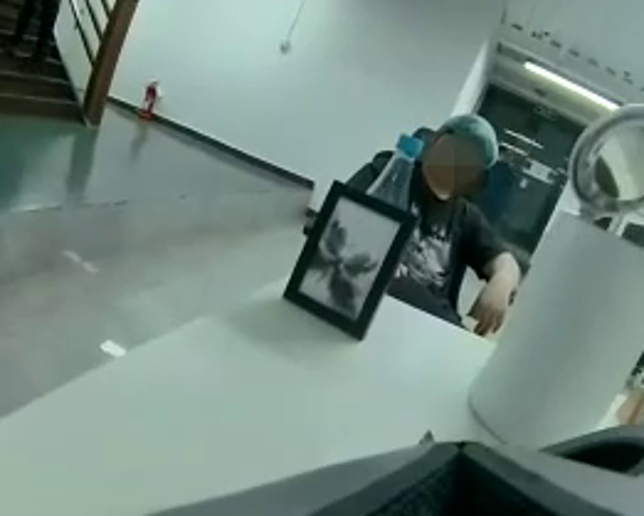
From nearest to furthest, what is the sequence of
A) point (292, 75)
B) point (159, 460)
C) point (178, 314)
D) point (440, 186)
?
1. point (159, 460)
2. point (440, 186)
3. point (178, 314)
4. point (292, 75)

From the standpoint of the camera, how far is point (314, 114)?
3.804m

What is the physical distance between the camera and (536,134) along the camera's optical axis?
13.866 feet

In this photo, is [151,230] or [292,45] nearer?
[151,230]

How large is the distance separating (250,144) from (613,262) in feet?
13.893

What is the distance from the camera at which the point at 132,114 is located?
14.502 ft

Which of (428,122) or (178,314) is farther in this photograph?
(428,122)

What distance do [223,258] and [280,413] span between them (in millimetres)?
2273

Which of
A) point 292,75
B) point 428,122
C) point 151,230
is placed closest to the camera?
point 151,230

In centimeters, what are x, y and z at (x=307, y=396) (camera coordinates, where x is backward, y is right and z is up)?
(-31.7, -1.6, -11.7)

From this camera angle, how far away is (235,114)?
4163 mm

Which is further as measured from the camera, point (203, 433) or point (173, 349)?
point (173, 349)

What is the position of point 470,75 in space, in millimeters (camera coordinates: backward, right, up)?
(-3173, 1314, 1788)

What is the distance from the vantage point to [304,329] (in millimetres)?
417

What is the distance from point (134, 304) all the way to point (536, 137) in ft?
15.611

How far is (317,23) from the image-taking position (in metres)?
3.634

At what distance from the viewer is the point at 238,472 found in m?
0.230

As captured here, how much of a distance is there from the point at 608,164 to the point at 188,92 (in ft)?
15.764

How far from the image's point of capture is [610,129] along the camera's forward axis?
0.913 ft

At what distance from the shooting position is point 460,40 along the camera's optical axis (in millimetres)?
3125

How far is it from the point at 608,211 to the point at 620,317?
0.149 meters

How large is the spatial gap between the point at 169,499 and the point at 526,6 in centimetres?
427.6

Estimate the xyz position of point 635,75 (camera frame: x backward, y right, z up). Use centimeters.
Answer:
(-280.7, 318.4, 208.0)
